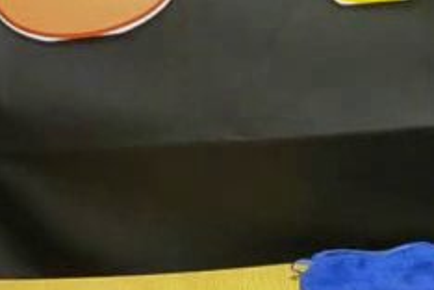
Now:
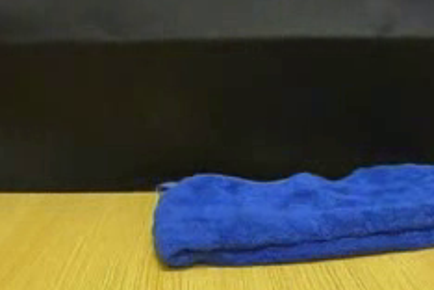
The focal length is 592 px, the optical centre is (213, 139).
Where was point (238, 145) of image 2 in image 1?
[356, 221]
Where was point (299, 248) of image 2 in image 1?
out of view
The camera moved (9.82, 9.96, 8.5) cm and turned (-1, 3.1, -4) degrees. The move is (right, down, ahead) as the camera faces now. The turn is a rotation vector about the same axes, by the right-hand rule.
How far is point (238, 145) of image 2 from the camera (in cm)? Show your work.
Same point in image 1: (356, 221)
Lens distortion: too large to triangulate
Depth ≈ 60.2 cm
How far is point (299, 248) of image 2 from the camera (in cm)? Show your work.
Same point in image 1: out of view, so can't triangulate
Depth ≈ 43.2 cm
